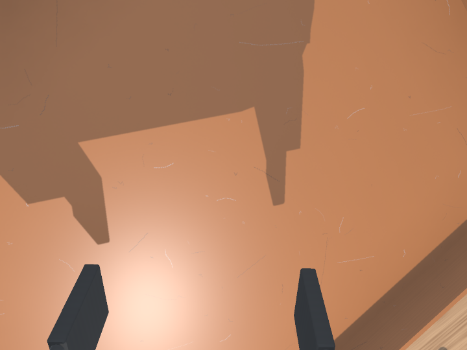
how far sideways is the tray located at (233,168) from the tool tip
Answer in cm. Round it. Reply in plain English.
The left/right displacement of the tray located at (233,168) relative to the tool tip is 1 cm right.
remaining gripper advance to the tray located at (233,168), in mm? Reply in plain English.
For the fingertips to be even with the tray located at (233,168), the arm must advance 48 mm.
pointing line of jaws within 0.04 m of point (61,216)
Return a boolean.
false
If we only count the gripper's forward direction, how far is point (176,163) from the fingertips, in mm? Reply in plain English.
The remaining forward travel before the fingers are even with point (176,163) is 43 mm.
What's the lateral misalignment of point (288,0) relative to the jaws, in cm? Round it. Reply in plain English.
The off-center distance of point (288,0) from the gripper centerline is 3 cm right.
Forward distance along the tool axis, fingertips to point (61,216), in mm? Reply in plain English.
Only counting the approach direction, point (61,216) is forward of the fingertip plane by 27 mm.
